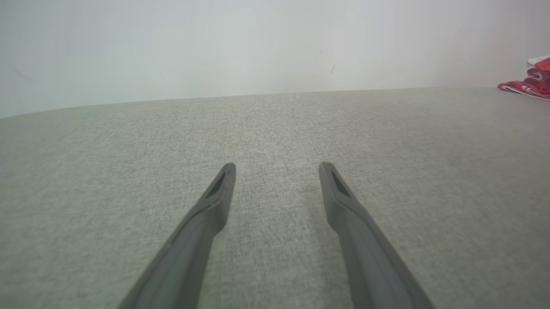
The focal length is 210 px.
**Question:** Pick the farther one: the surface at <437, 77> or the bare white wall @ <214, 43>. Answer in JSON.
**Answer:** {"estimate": "surface at <437, 77>"}

